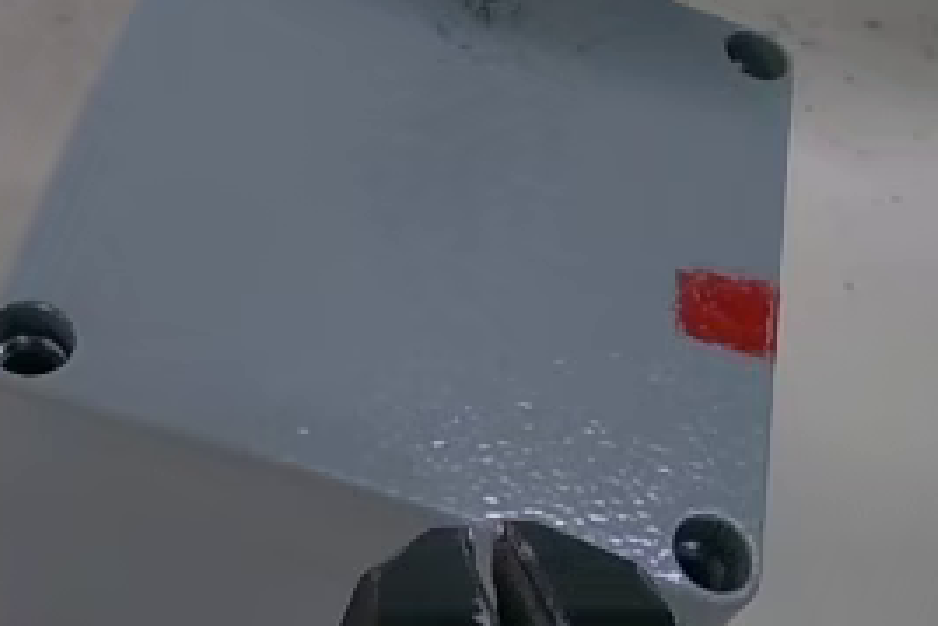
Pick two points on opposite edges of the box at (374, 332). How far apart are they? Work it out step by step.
True size ≈ 6.9 cm
Opposite edges: (40, 215), (763, 468)
Size in pixels = √((763 − 40)² + (468 − 215)²) = 766 px
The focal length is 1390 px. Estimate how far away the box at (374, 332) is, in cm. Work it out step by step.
Distance from the camera = focal length × true size ÷ size in pixels = 1390 × 6.9 ÷ 766 = 12.5 cm
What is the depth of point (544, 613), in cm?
7.9
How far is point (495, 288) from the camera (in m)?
0.132
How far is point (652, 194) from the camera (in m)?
0.143
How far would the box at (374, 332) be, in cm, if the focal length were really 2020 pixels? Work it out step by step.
Distance from the camera = focal length × true size ÷ size in pixels = 2020 × 6.9 ÷ 766 = 18.2 cm
